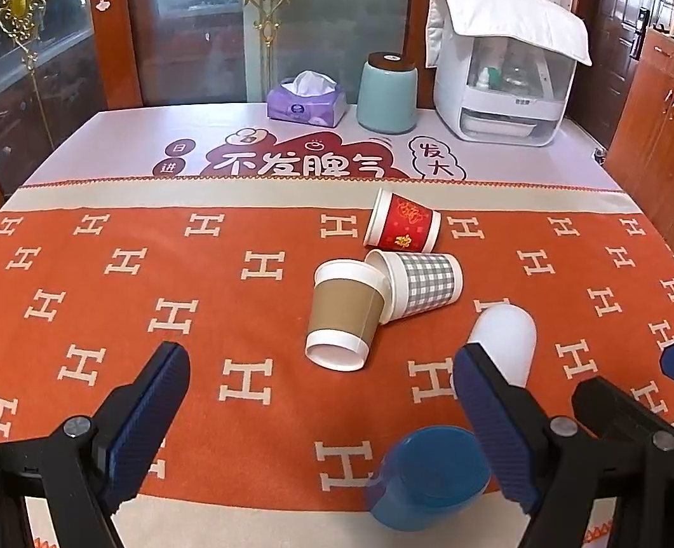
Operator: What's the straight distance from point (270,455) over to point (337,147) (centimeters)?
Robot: 51.5 centimeters.
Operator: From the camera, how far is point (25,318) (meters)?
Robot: 0.357 meters.
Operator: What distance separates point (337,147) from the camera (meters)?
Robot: 0.651 meters.
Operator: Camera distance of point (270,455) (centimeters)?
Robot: 30.0 centimeters.
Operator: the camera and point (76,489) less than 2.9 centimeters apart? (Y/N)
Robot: N.
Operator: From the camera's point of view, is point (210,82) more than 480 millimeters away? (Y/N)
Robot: Y.
